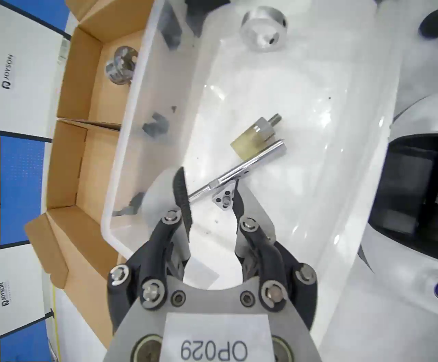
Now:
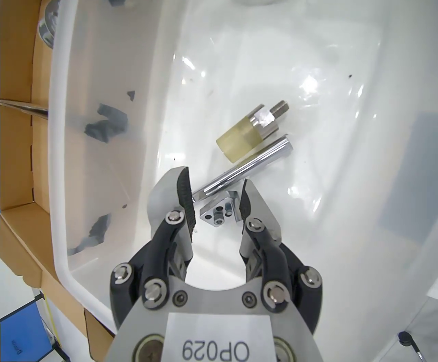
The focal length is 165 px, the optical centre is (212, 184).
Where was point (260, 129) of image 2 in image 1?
[262, 134]
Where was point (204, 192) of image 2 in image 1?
[218, 181]
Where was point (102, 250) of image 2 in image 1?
[135, 220]
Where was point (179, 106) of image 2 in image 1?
[207, 119]
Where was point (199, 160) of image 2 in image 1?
[218, 158]
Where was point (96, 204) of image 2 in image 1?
[138, 183]
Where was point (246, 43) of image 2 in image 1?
[257, 77]
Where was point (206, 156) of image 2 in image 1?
[223, 155]
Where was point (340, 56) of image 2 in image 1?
[323, 84]
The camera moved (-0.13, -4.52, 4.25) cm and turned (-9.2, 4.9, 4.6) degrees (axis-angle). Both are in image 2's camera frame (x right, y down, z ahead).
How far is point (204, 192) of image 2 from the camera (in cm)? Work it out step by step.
Same point in image 1: (218, 181)
Lens distortion: small
Corrected for the turn = (218, 181) rotated by (9.2, -4.9, -4.6) degrees = (203, 154)
Disparity in y = 154 - 192 = -38 px
Pixels from centre = 154 - 184 = -30 px
Depth = (focal length * move down - pixels from centre * move ahead) / disparity = (165 * (-4.52) - (-30) * 4.25) / (-38) = (-745.8 - (-127.5)) / (-38) = -618.3 / (-38) = 16.3 cm
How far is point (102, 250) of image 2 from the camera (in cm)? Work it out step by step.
Same point in image 1: (135, 220)
Lens distortion: small
Corrected for the turn = (135, 220) rotated by (9.2, -4.9, -4.6) degrees = (121, 201)
Disparity in y = 201 - 250 = -49 px
Pixels from centre = 201 - 184 = 17 px
Depth = (focal length * move down - pixels from centre * move ahead) / disparity = (165 * (-4.52) - 17 * 4.25) / (-49) = (-745.8 - 72.25) / (-49) = -818.05 / (-49) = 16.7 cm
